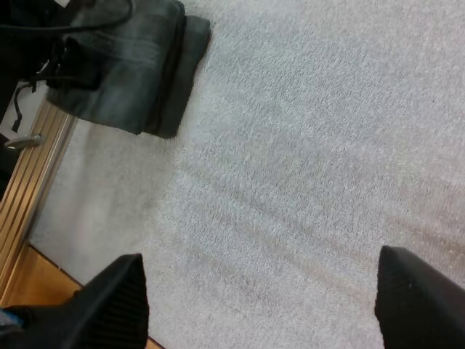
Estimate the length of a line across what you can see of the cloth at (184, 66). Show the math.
True span ≈ 14.9 cm
Opposite edges: (159, 136), (202, 18)
Span in pixels = √((202 − 159)² + (136 − 18)²) = 126 px
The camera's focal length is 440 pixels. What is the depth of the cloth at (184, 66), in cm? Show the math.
Distance from the camera = focal length × true span / span in pixels = 440 × 14.9 / 126 = 52.0 cm
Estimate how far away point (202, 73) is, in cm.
53.7
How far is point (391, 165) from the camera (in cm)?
39.6
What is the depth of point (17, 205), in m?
0.651
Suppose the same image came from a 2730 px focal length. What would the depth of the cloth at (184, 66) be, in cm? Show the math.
Distance from the camera = focal length × true span / span in pixels = 2730 × 14.9 / 126 = 322.8 cm
